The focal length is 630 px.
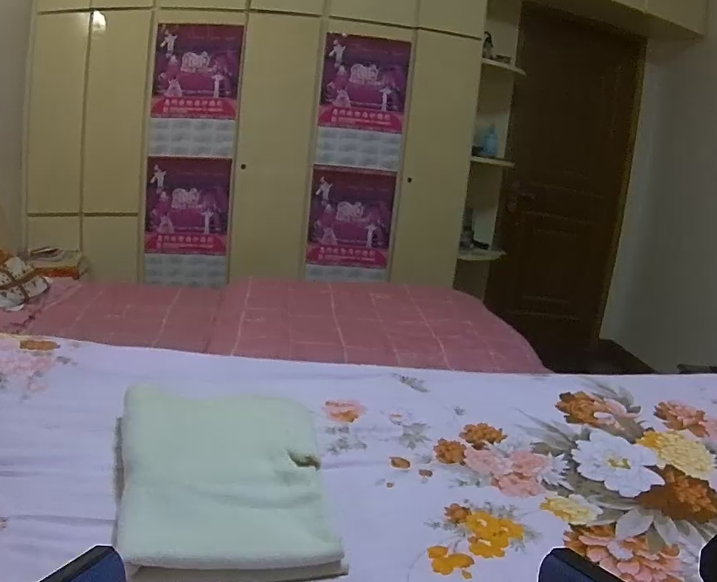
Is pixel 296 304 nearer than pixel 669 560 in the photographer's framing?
No

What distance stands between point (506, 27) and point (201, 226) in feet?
6.456

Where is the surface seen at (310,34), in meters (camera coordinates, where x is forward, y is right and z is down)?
(2.714, -0.203, -1.174)

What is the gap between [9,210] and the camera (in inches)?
98.28

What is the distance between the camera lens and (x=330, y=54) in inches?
108.49

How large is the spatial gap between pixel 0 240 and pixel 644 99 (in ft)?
11.784

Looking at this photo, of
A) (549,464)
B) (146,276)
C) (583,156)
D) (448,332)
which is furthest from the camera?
(583,156)

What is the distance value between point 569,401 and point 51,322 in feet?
5.378

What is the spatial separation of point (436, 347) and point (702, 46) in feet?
8.582

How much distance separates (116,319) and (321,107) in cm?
140.1

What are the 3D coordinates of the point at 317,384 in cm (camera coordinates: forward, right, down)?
(80.3, -5.3, 11.8)

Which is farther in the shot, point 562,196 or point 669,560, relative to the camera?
point 562,196

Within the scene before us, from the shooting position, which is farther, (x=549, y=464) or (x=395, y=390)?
(x=395, y=390)

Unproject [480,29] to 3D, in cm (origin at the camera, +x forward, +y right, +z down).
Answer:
(282.1, 57.9, -126.8)

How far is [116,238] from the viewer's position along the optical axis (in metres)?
2.796

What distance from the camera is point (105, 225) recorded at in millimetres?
2773

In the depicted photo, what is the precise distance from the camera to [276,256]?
2957 millimetres

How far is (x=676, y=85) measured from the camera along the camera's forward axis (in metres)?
3.294

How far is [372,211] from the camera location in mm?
2985

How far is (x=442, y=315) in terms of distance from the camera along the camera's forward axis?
7.219 feet

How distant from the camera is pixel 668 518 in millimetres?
577

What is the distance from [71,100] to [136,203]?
58.7 cm

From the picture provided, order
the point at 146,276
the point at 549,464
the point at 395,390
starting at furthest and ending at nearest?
the point at 146,276 > the point at 395,390 > the point at 549,464
